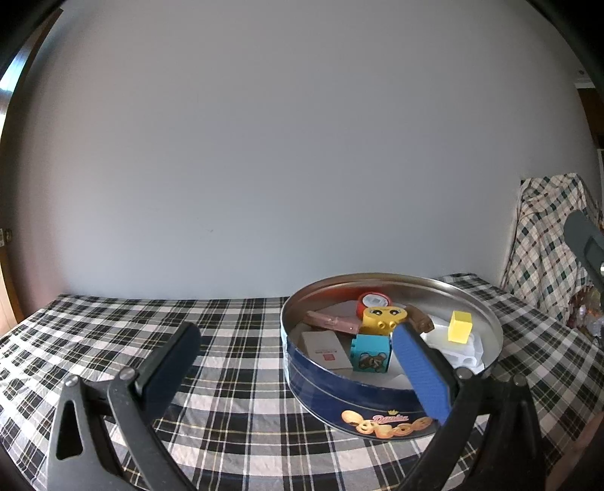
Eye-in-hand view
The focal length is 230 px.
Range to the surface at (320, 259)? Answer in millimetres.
439
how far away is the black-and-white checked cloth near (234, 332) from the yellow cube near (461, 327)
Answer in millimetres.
304
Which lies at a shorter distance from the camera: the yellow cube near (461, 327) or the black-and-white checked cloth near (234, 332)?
yellow cube
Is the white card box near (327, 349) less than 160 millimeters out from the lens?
No
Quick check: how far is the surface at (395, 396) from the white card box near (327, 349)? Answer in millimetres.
115
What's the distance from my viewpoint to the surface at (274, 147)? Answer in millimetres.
377
